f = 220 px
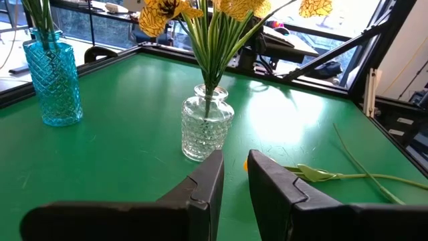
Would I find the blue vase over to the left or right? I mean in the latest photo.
Left

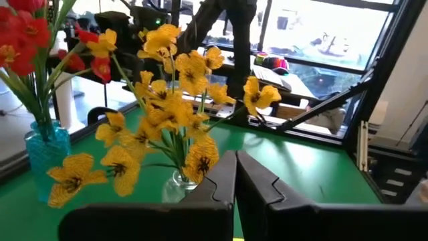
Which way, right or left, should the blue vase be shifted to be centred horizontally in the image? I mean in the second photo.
Right

